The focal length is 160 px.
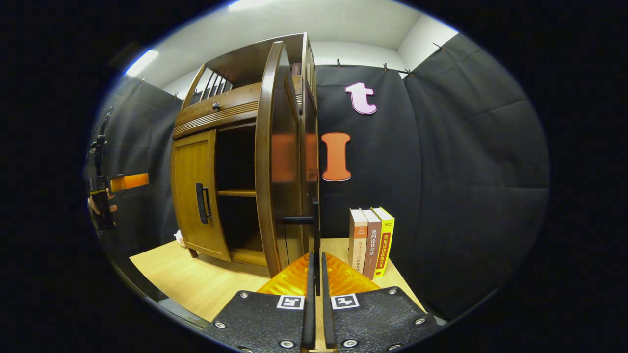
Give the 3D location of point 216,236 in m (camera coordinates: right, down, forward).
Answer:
(-0.260, 0.168, 0.329)

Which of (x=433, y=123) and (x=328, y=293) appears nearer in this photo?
(x=328, y=293)

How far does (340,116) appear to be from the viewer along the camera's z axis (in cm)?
77.0

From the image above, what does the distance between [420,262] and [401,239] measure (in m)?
0.256

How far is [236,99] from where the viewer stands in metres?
0.302

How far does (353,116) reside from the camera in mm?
767

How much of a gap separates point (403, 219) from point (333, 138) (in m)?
0.627

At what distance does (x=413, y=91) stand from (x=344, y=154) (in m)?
0.737

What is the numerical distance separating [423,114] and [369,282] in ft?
3.407

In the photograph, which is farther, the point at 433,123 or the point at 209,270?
the point at 433,123

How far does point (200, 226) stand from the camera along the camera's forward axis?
1.103ft

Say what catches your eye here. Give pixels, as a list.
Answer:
- table (196,279)

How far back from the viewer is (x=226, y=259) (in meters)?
0.330

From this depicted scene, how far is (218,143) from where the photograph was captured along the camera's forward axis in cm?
32.5

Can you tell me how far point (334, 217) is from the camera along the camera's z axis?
773 mm

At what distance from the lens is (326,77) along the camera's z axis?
0.781 meters

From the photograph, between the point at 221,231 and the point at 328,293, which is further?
the point at 221,231

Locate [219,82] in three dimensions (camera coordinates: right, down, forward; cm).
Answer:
(-49.9, -58.3, 54.9)
